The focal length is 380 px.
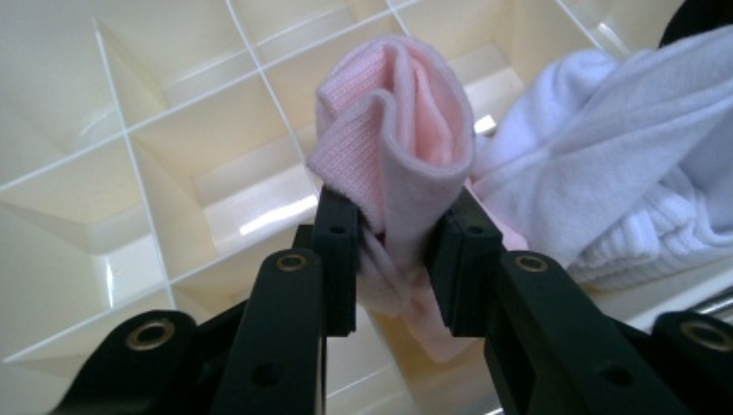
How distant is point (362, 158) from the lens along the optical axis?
0.09m

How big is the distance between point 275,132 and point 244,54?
5.8 cm

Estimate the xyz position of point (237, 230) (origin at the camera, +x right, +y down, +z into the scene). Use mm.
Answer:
(-60, 11, 176)

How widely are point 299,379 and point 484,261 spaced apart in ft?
0.16

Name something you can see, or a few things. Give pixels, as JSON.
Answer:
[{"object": "pink sock", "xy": [398, 130]}]

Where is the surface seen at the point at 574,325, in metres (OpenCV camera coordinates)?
(0.033, 0.019, 0.060)

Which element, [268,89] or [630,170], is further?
[268,89]

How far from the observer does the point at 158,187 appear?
0.15 metres

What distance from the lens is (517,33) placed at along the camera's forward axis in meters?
0.17

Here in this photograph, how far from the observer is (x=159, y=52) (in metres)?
0.19

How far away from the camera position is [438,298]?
9.3 cm

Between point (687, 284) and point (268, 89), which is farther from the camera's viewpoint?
point (268, 89)

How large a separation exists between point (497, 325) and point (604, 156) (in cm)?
5.0

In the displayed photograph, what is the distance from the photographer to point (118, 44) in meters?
0.17

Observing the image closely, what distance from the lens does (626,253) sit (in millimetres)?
96

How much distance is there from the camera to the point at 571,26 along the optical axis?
14.1 cm

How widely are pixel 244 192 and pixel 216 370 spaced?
4.95 inches

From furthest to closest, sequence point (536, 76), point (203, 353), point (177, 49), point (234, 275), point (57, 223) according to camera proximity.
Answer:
point (177, 49), point (57, 223), point (234, 275), point (536, 76), point (203, 353)
